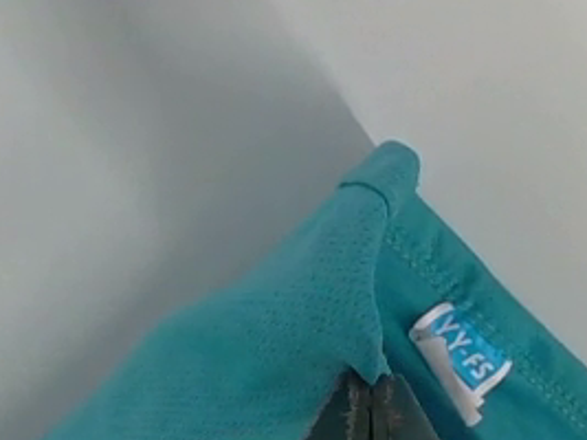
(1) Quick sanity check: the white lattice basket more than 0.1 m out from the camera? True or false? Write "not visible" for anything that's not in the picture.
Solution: not visible
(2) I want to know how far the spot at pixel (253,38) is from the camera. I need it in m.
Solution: Looks like 0.202 m.
